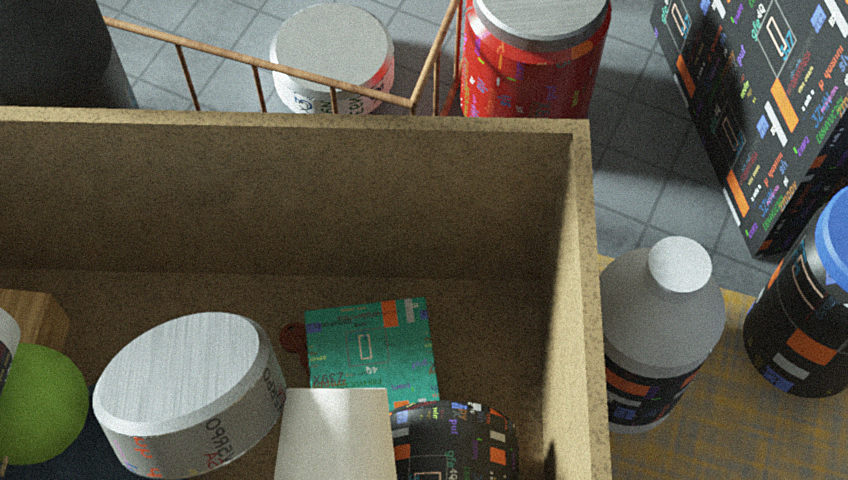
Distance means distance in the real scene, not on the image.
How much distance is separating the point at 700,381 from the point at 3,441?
396mm

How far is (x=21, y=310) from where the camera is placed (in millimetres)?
601

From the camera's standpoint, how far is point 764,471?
604mm

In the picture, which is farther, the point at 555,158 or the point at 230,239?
the point at 230,239

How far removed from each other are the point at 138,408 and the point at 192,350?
0.040m

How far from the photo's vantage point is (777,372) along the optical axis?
609mm

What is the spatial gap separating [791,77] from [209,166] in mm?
323

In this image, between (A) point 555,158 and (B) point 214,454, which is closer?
(B) point 214,454

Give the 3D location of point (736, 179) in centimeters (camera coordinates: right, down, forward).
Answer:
(20.3, -3.9, 67.0)

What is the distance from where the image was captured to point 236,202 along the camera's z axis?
22.79 inches

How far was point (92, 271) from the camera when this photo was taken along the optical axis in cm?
66.0

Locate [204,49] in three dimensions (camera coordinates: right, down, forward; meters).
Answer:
(-0.132, -0.114, 0.620)

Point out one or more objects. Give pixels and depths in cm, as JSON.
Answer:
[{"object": "bottle", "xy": [656, 329], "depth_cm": 50.9}, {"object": "can", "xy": [333, 54], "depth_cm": 70.5}]

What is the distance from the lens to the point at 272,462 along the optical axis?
60.1 cm

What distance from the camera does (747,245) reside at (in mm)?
674

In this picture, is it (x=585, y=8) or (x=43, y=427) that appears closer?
(x=43, y=427)

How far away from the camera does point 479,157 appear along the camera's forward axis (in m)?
0.532

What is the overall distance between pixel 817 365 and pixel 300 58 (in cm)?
38.2
